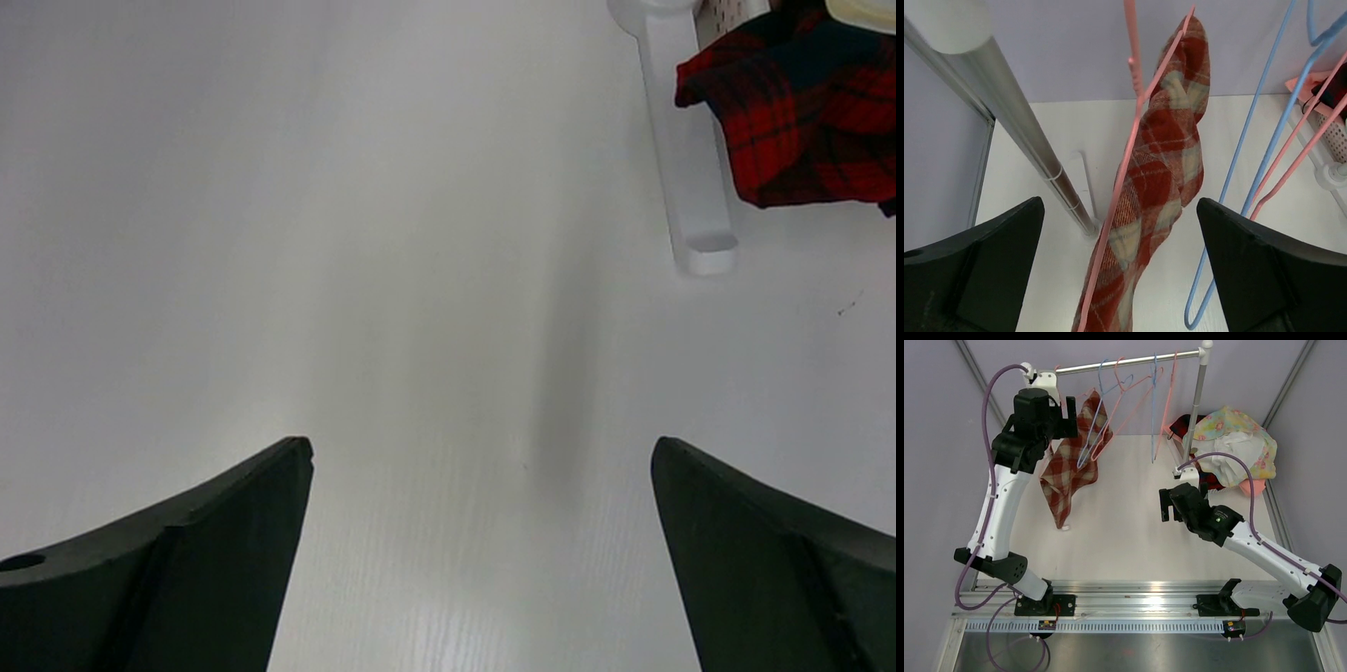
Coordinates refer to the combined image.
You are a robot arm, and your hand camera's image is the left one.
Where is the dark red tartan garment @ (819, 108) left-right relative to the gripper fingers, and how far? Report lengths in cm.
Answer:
13.7 cm to the right.
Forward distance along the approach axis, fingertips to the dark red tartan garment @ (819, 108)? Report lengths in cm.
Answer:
Around 15.7 cm to go.
